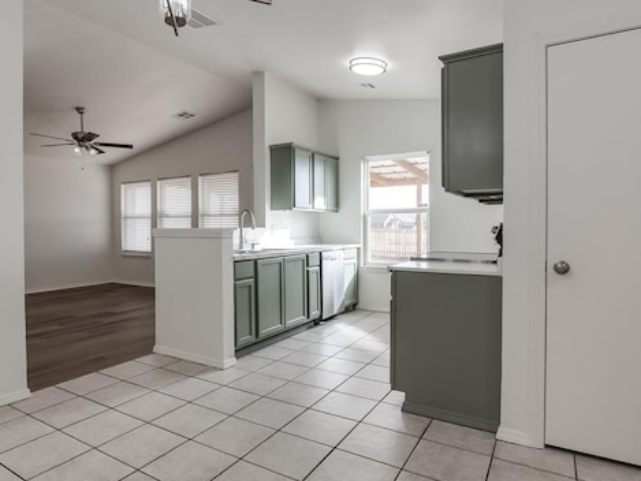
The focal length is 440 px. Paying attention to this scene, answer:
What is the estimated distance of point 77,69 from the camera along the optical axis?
4600mm

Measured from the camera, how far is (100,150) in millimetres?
5988

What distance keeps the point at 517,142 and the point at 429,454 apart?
5.47 feet

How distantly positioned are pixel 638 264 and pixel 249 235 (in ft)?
11.8

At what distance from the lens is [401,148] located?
561 centimetres

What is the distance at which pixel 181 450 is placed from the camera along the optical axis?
2.17 metres

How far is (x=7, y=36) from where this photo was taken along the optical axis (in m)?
2.65

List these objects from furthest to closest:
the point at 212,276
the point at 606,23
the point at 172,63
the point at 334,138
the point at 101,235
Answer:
1. the point at 101,235
2. the point at 334,138
3. the point at 172,63
4. the point at 212,276
5. the point at 606,23

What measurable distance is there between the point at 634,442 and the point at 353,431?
52.0 inches

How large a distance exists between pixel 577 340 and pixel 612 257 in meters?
0.44

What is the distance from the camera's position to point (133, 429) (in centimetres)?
237

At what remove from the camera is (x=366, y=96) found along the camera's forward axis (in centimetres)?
561

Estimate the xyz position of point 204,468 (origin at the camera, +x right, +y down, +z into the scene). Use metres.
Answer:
(-0.55, 1.08, 2.02)

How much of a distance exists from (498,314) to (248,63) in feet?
12.5

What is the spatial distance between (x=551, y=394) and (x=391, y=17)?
2.70 m

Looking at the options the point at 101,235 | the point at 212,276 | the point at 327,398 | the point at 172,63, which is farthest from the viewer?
the point at 101,235

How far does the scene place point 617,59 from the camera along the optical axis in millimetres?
2207

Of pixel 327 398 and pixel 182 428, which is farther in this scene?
pixel 327 398

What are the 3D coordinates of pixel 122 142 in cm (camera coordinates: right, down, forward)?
(-349, -171, 738)

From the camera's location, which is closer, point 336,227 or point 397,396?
point 397,396

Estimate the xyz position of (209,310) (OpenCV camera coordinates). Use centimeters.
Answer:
(-92, 58, 352)

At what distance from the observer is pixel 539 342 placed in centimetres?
238

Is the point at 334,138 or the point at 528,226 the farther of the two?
the point at 334,138
